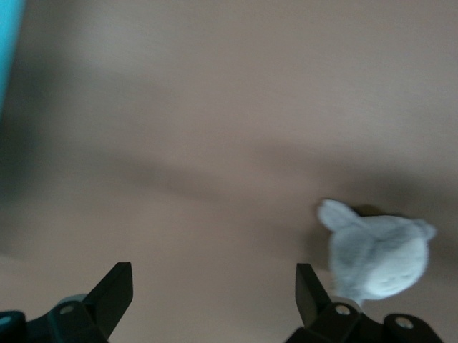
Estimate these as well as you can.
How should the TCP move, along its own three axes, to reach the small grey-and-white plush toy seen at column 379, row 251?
Right 157 mm / down 24 mm / forward 107 mm.

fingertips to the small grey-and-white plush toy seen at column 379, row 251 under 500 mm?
Yes.

